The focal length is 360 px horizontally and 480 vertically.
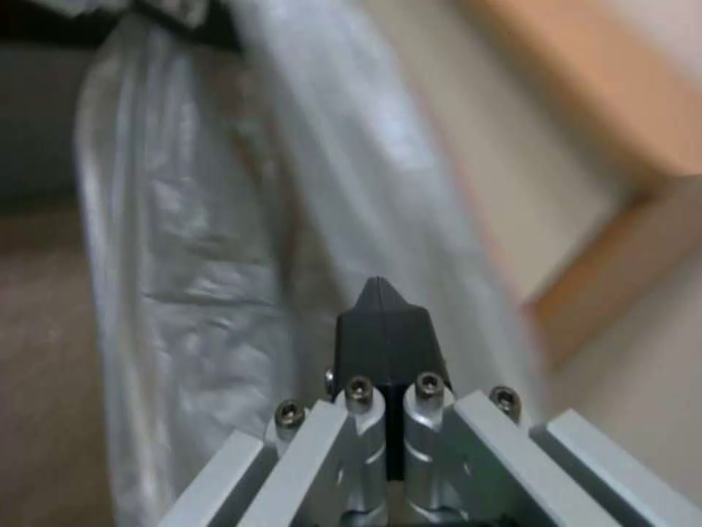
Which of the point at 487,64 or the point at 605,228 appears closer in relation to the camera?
the point at 605,228

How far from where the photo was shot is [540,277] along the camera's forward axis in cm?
24.9

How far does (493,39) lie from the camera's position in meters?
0.247

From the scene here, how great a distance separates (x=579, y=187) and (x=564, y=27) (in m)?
0.094

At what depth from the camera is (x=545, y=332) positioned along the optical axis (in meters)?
0.275

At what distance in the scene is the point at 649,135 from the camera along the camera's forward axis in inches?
7.38

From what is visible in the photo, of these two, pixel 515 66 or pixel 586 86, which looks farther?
pixel 515 66

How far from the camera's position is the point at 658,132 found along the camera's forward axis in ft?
0.653

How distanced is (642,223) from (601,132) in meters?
0.052

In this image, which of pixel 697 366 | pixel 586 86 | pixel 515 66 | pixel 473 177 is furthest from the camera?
pixel 697 366

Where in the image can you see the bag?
(190, 241)

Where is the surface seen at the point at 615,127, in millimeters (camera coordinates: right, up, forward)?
(141, 55, 185)

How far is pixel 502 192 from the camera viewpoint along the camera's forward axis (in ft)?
0.872

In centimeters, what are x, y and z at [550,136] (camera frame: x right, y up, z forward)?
(13.1, 6.3, 22.8)

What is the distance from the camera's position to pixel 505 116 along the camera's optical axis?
0.253m

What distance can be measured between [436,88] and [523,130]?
3.40 inches

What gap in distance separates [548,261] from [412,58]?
0.587 ft

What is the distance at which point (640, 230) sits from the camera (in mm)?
210
